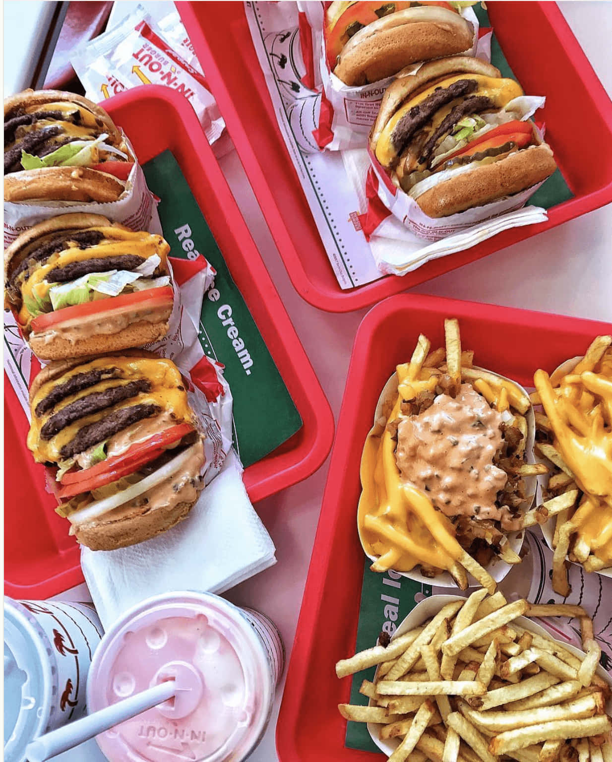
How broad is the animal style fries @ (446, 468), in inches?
4.3in
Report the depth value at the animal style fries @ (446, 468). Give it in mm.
501mm
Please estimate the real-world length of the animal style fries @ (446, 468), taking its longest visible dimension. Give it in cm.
15.5cm
